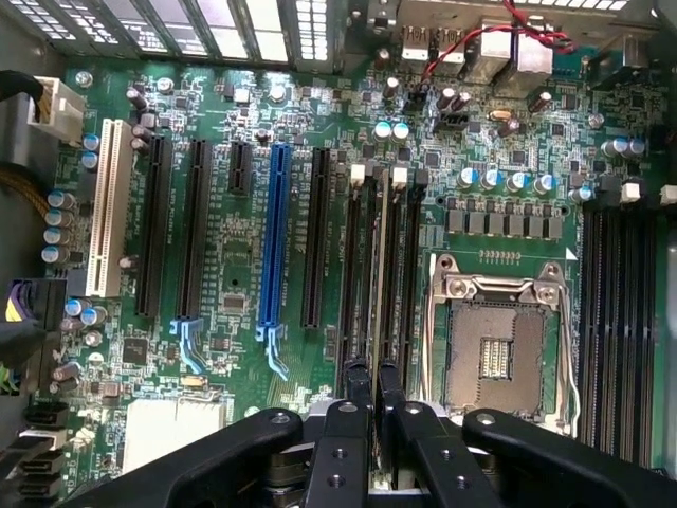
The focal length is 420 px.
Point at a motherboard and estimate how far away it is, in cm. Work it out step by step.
Location: (304, 224)
Endpoints: (52, 276), (581, 269)
Span in pixels = sqrt((581 - 52)^2 + (276 - 269)^2) = 529 px
Physical span: about 27.1 cm
Depth = focal length * physical span / span in pixels = 420 * 27.1 / 529 = 21.5 cm
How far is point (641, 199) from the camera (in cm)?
20.5
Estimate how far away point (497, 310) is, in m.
0.21
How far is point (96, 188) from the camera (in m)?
0.20
